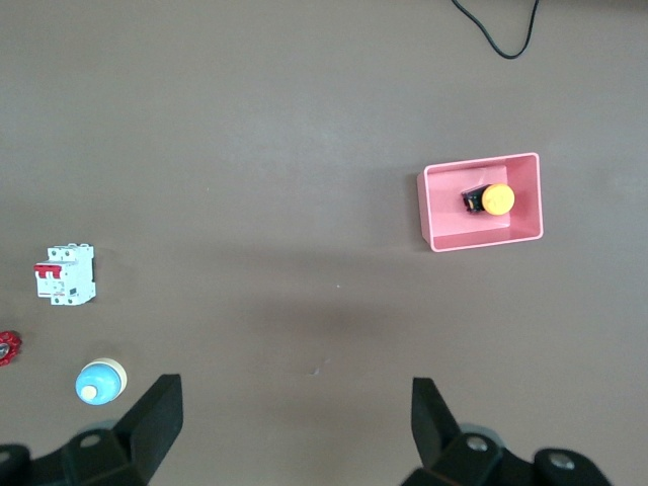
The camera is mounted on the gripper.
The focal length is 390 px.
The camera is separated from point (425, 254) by 57 centimetres.
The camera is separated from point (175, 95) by 53 centimetres.
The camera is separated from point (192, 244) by 56 centimetres.
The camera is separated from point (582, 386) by 60 centimetres.
